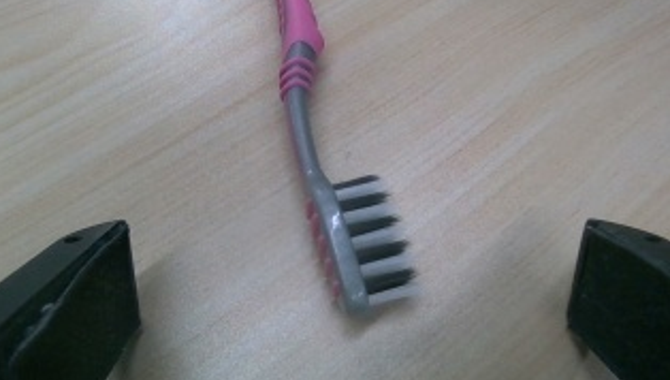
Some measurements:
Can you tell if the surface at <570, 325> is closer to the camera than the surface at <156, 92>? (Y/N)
Y.
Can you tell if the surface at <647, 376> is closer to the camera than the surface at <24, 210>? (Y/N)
Y.
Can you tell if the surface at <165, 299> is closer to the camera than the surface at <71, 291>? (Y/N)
N.
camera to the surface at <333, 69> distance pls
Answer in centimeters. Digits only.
13.3
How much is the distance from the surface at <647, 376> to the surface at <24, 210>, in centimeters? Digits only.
13.0
